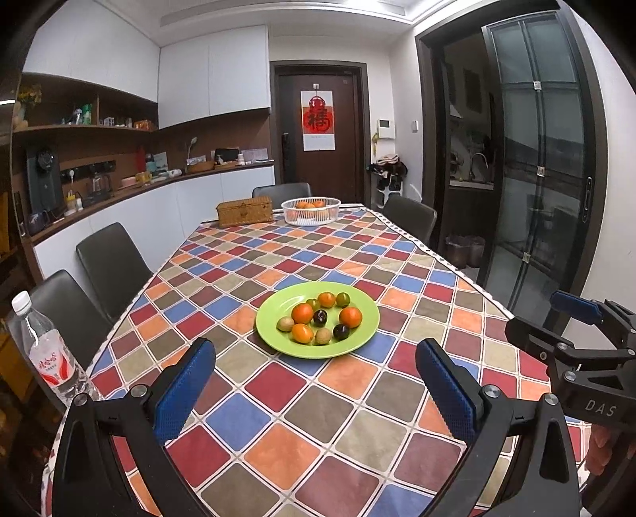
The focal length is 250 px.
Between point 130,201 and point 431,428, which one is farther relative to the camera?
point 130,201

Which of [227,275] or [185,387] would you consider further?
[227,275]

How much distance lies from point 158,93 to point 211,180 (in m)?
1.045

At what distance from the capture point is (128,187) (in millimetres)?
1343

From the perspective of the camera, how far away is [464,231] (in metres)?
2.162

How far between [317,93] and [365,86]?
1.650 feet

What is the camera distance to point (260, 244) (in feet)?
2.707

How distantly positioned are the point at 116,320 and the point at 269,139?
6.459 feet

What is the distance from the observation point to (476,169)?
2360 mm

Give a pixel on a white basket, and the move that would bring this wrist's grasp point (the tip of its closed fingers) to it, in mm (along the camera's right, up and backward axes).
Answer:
(311, 210), offset (-15, 265, -795)

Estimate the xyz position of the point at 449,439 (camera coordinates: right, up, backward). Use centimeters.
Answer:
(16.3, -20.6, -21.2)

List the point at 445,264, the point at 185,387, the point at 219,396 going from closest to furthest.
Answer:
1. the point at 185,387
2. the point at 219,396
3. the point at 445,264

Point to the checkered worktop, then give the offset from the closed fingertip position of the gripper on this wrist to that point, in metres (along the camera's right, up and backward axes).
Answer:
[278,397], offset (-0.050, -0.138, -0.167)

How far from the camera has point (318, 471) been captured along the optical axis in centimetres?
20.0

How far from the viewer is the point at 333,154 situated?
2394mm

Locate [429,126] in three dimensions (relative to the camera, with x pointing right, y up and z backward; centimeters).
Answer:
(95.1, 119.7, -161.4)

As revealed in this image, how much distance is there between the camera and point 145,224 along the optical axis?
130.1 centimetres

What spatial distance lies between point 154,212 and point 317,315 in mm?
1604

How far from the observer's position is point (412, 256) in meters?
0.689
